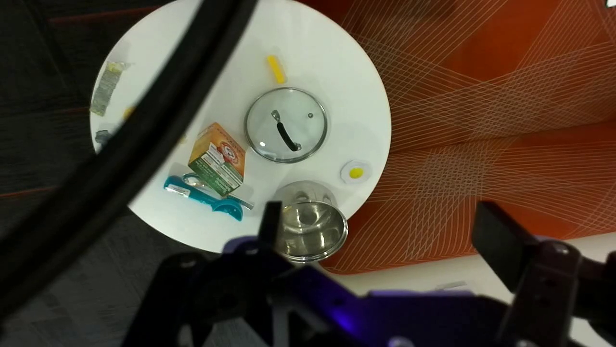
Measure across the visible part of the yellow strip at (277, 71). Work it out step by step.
True span ≈ 5.5 cm
Edges: (270, 55), (283, 83)
Span in pixels = sqrt((283 - 270)^2 + (83 - 55)^2) = 31 px
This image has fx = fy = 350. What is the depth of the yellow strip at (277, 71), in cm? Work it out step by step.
Depth = focal length * true span / span in pixels = 350 * 5.5 / 31 = 62.1 cm
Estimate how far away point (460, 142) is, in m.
1.102
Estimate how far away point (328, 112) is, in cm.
71.6
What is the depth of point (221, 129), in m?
0.700
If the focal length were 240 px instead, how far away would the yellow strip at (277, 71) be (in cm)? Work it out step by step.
Depth = focal length * true span / span in pixels = 240 * 5.5 / 31 = 42.6 cm
